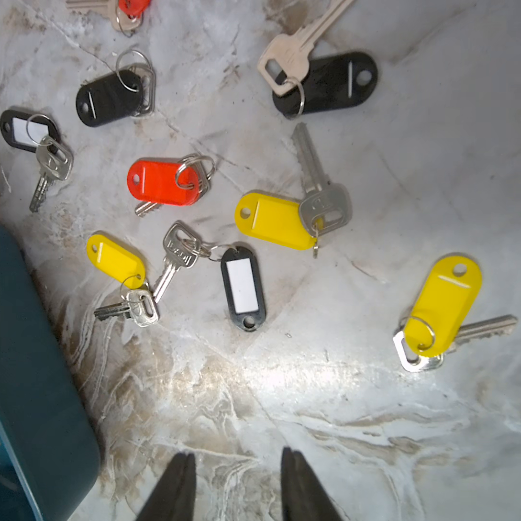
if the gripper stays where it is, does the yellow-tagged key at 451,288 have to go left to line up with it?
yes

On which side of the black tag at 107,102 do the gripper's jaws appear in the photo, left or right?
right

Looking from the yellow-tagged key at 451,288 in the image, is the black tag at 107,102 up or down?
up

